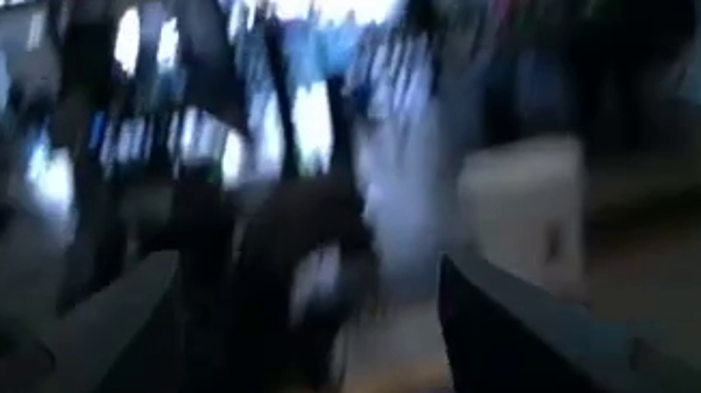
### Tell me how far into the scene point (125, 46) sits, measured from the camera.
around 3.94 m

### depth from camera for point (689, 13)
around 4.68 m

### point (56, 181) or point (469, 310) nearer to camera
point (469, 310)

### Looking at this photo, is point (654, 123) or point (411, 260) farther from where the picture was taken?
point (654, 123)

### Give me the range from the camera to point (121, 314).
around 0.08 m

